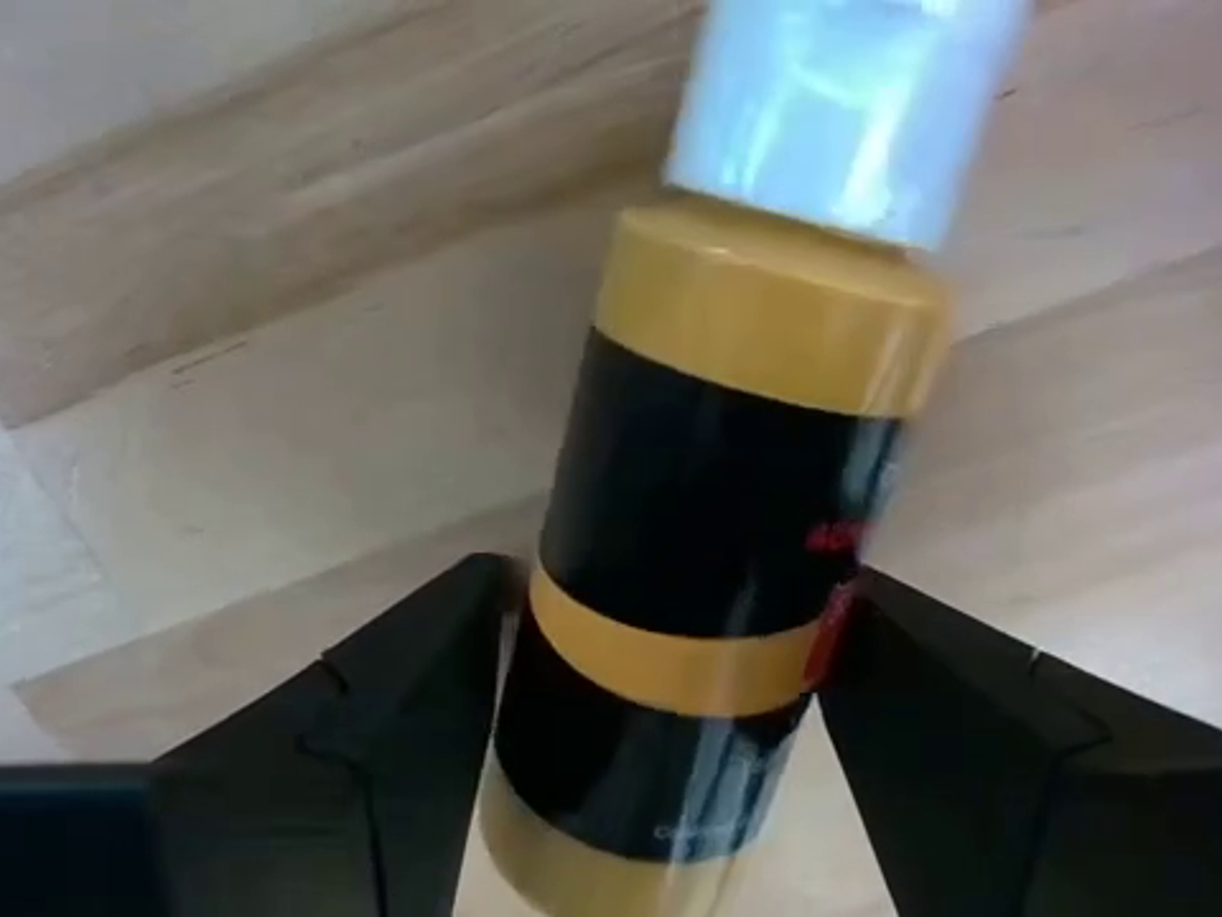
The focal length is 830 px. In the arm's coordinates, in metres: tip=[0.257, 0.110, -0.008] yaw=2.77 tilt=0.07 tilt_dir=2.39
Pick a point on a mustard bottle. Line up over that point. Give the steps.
Mustard bottle: pixel (711, 533)
Where the gripper would land: (671, 594)
Error right in the image ≈ -0.001 m
Error up in the image ≈ 0.023 m
Image right, in the arm's axes = (cos(yaw), sin(yaw)) = (cos(2.77), sin(2.77)) = (-0.932, 0.363)
Image up, in the arm's axes = (-sin(yaw), cos(yaw)) = (-0.363, -0.932)
Move = error right × image right + error up × image up = -0.001 × (-0.932, 0.363) + 0.023 × (-0.363, -0.932) = (-0.007, -0.022) m
Goal = tip + move = (0.257, 0.110) + (-0.007, -0.022) = (0.250, 0.088) m
Length of the move = √((-0.007)² + (-0.022)²) = 0.023 m
Lined up before moving (within 0.02 m)? 0.023 ≥ 0.02, so no
